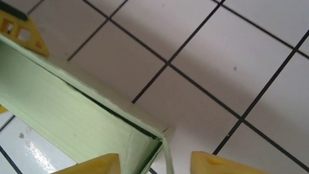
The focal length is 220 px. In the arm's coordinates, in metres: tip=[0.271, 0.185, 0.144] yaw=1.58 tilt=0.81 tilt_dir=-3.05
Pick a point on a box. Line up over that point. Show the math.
Box: pixel (74, 109)
Where the gripper would land: (167, 162)
Gap right in the image ≈ -0.054 m
Gap up in the image ≈ 0.033 m
Image right, in the arm's axes = (cos(yaw), sin(yaw)) = (cos(1.58), sin(1.58)) = (-0.009, 1.000)
Image up, in the arm's axes = (-sin(yaw), cos(yaw)) = (-1.000, -0.009)
Move = gap right × image right + gap up × image up = -0.054 × (-0.009, 1.000) + 0.033 × (-1.000, -0.009) = (-0.033, -0.054) m
Goal = tip + move = (0.271, 0.185) + (-0.033, -0.054) = (0.238, 0.131) m
Length of the move = √((-0.033)² + (-0.054)²) = 0.063 m
Lined up already (within 0.02 m)? 0.063 ≥ 0.02, so no
